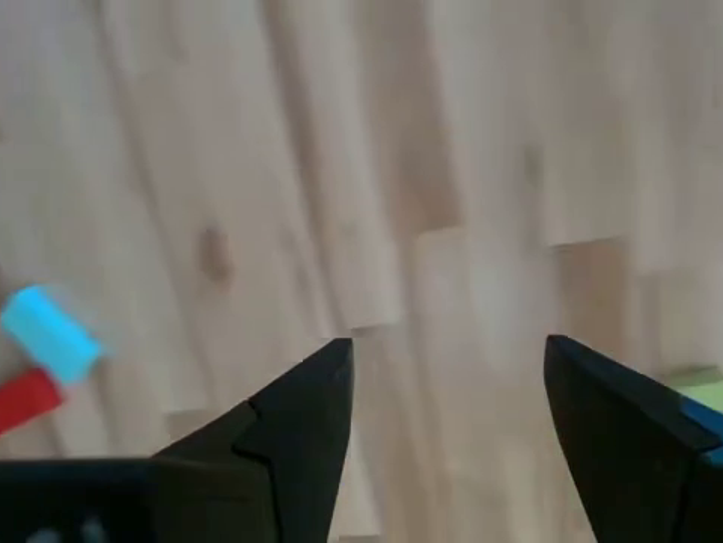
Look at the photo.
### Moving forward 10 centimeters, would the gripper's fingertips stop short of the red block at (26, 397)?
Yes.

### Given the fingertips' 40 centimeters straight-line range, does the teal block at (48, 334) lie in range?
Yes.

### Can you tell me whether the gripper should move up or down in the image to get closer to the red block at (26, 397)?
Down.

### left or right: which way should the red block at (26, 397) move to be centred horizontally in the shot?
Right.

